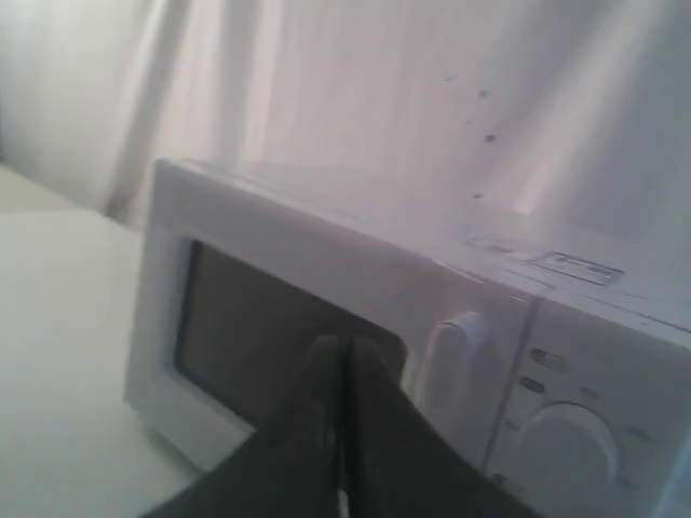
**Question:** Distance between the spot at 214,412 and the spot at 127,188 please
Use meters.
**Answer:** 0.937

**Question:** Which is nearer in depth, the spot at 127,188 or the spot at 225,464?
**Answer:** spot at 225,464

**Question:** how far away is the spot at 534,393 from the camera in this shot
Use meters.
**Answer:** 0.261

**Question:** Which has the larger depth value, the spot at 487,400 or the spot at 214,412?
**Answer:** spot at 214,412

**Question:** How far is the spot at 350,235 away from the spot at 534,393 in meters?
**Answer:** 0.134

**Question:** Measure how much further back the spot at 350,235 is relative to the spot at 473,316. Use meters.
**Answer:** 0.048

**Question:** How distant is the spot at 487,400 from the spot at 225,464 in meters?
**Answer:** 0.230

